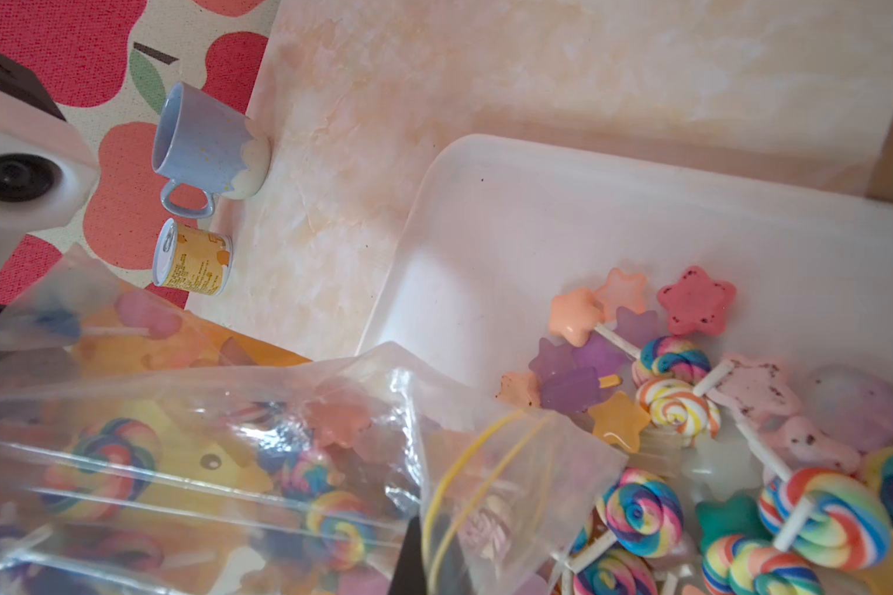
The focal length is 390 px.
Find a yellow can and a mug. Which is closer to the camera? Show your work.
Yellow can: at (191, 253), depth ~ 43.8 cm
Mug: at (210, 146), depth ~ 39.4 cm
Depths: 39.4 < 43.8
Closer: mug
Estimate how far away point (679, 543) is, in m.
0.123
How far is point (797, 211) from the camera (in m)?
0.137
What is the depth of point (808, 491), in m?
0.107
